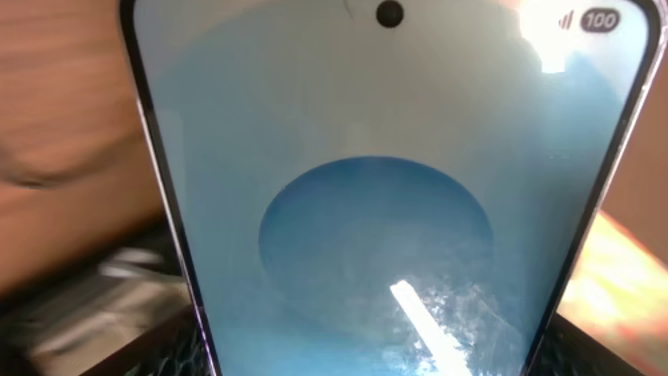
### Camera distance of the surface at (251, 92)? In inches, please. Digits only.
2.5

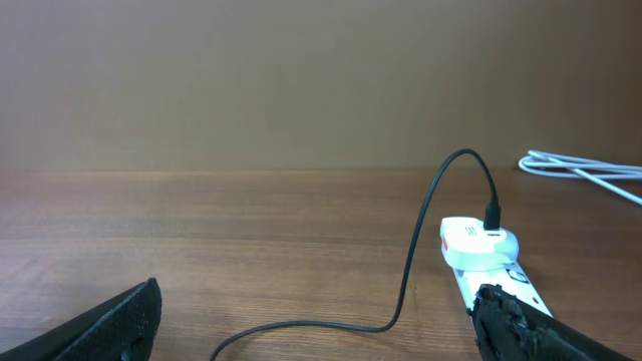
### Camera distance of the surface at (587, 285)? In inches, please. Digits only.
13.4

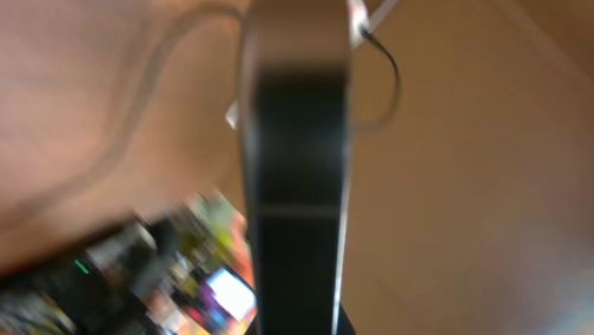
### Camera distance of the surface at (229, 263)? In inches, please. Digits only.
96.2

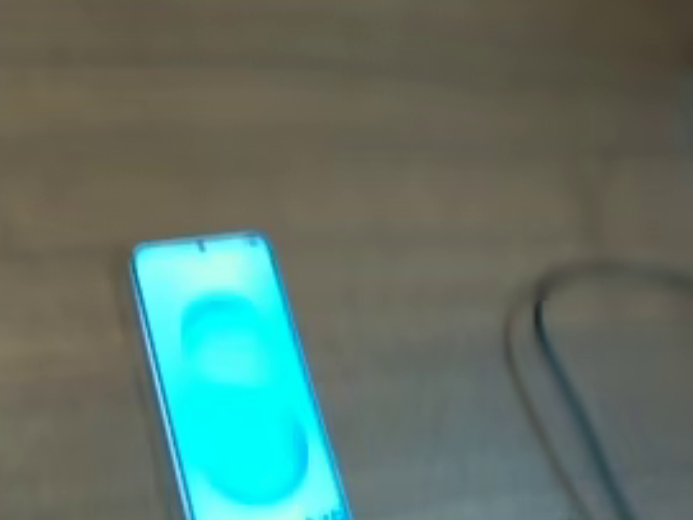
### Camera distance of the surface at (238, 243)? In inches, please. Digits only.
15.0

